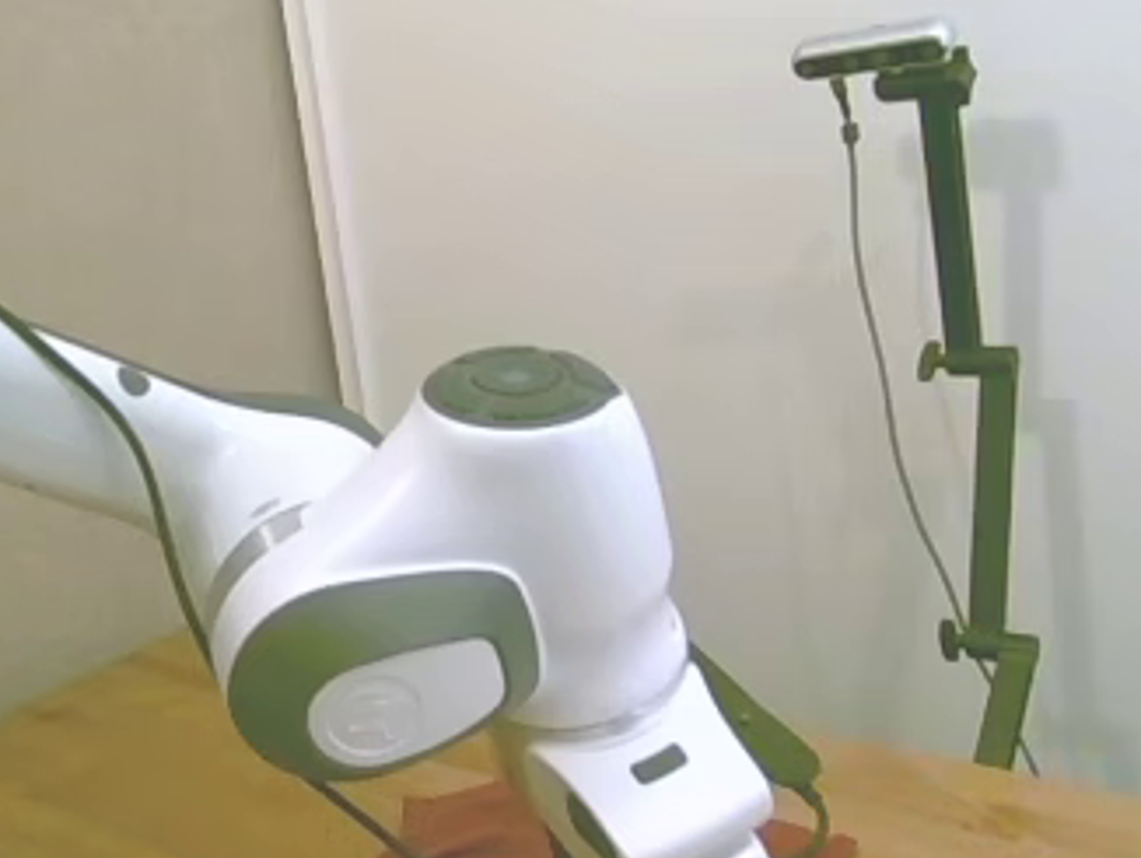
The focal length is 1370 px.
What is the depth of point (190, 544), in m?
0.54
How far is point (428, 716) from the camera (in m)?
0.47
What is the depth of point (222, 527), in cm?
51.3
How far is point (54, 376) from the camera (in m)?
0.51
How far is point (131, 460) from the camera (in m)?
0.54
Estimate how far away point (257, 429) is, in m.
0.55
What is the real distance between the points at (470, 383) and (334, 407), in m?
0.12
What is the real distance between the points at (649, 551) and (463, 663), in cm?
8.1
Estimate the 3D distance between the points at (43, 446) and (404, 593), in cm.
15.7
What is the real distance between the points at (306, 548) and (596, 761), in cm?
14.0
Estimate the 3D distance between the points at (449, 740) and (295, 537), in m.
0.09
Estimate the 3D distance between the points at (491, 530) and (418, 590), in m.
0.03
